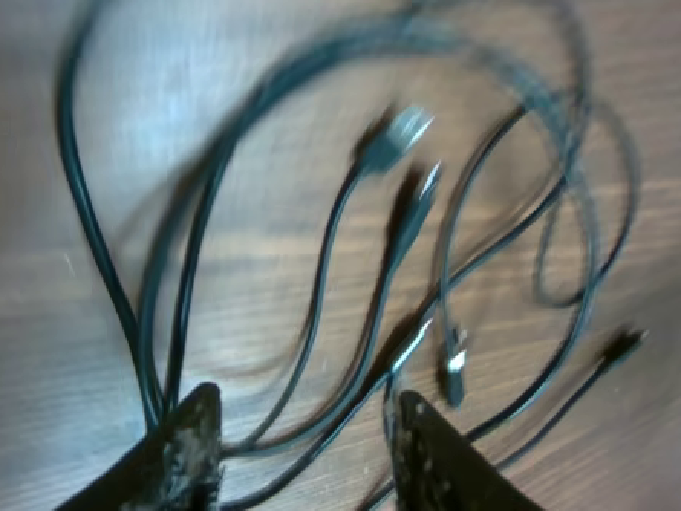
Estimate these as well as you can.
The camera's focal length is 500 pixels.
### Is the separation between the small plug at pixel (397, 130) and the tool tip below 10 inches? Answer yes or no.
yes

